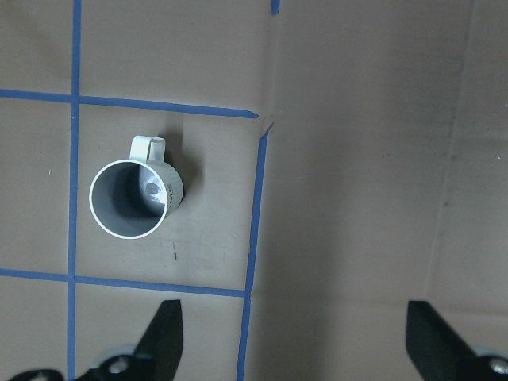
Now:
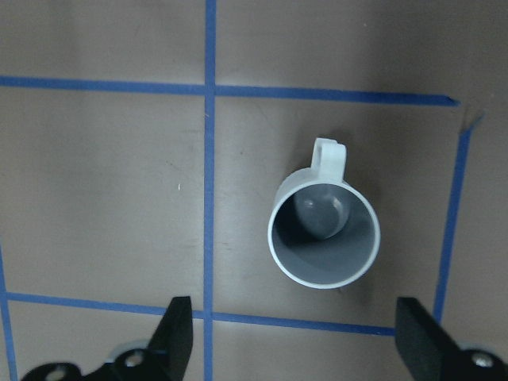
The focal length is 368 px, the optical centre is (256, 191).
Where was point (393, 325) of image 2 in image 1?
[220, 286]
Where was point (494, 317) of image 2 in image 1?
[293, 280]
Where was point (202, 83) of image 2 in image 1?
[69, 94]
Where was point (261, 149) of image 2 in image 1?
[114, 145]
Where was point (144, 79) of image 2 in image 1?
[24, 88]
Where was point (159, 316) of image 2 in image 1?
[32, 280]
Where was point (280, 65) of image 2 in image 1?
[128, 83]
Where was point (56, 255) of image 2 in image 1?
out of view
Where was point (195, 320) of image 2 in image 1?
[60, 282]
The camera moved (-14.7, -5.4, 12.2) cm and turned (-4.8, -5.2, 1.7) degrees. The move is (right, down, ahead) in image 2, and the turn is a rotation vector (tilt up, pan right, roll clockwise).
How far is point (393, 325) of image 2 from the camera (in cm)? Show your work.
Match in image 1: (220, 286)
Lens distortion: small
Corrected for the turn = (220, 286) rotated by (4.8, 5.2, -1.7) degrees = (256, 254)
Disparity in x = 256 − 393 = -137 px
Pixels from centre = 256 − 256 = 0 px
Depth = (focal length × move right − pixels from centre × move ahead) / disparity = (368 × (-14.7) − 0 × 12.2) / (-137) = (-5409.6 − 0) / (-137) = -5409.6 / (-137) = 39.5 cm
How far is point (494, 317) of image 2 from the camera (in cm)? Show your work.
Match in image 1: (293, 280)
Lens distortion: small
Corrected for the turn = (293, 280) rotated by (4.8, 5.2, -1.7) degrees = (328, 247)
Disparity in x = 328 − 494 = -166 px
Pixels from centre = 328 − 256 = 72 px
Depth = (focal length × move right − pixels from centre × move ahead) / disparity = (368 × (-14.7) − 72 × 12.2) / (-166) = (-5409.6 − 878.4) / (-166) = -6288 / (-166) = 37.9 cm
